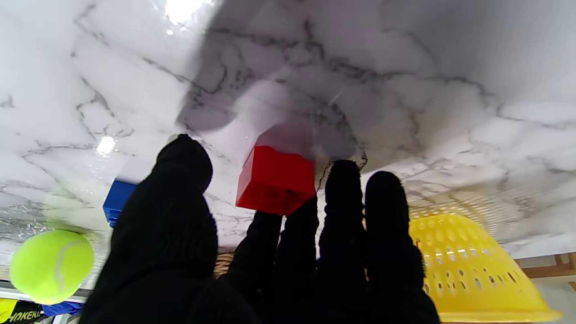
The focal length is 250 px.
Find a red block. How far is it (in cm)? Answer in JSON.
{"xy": [276, 176], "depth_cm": 11.3}
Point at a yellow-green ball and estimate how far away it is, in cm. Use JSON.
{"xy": [52, 260], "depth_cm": 22.6}
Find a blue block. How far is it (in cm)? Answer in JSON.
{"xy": [123, 188], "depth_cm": 15.9}
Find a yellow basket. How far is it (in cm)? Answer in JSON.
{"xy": [479, 287], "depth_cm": 13.5}
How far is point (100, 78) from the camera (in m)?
0.09
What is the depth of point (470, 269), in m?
0.14
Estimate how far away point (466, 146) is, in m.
0.12
